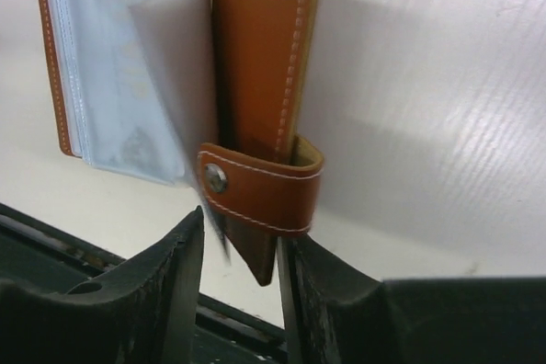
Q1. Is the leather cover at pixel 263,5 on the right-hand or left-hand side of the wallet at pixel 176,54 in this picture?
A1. Right

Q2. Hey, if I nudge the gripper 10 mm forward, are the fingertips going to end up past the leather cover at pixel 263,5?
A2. No

